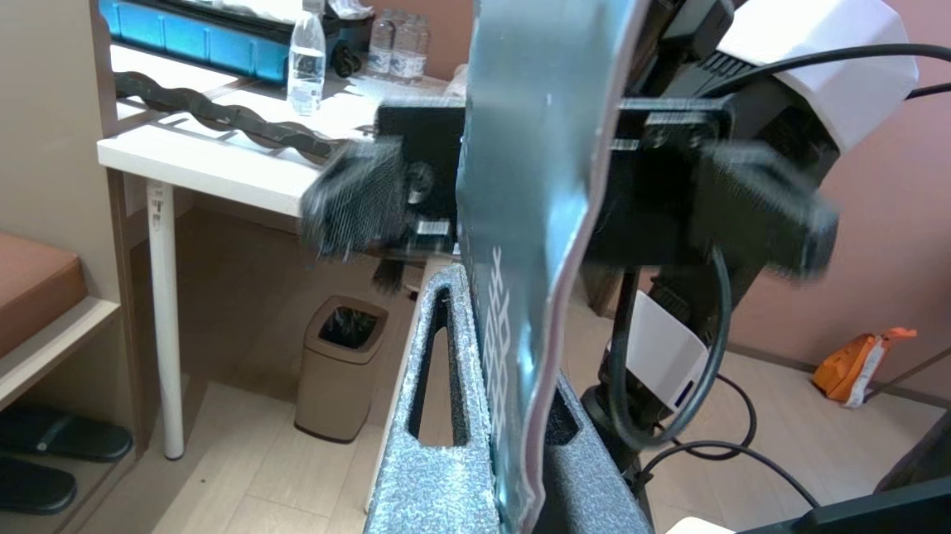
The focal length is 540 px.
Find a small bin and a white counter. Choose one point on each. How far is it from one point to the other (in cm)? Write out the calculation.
Small bin: at (342, 363), depth: about 119.9 cm
White counter: at (222, 166), depth: about 79.4 cm
Difference in the image plane: about 35.2 cm
Depth difference = 119.9 - 79.4 = 40.5 cm
Total distance = sqrt(difference in the image plane^2 + depth difference^2) = sqrt(35.2^2 + 40.5^2) = 53.7 cm
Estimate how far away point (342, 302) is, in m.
1.294
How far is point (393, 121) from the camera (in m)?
0.171
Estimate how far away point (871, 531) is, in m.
0.234
